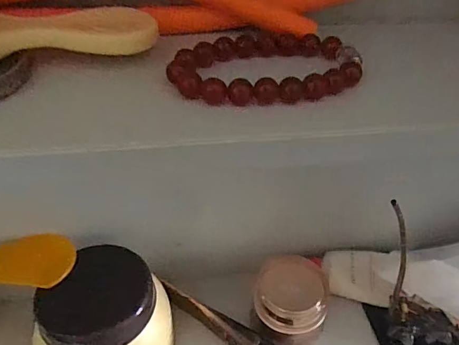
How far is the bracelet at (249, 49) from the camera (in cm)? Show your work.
Edges: (166, 73), (361, 64)
Physical span: about 8.2 cm
Span in pixels = sqrt((361 - 166)^2 + (73 - 64)^2) = 195 px
Focal length: about 420 px
Distance from the camera = focal length * physical span / span in pixels = 420 * 8.2 / 195 = 17.7 cm
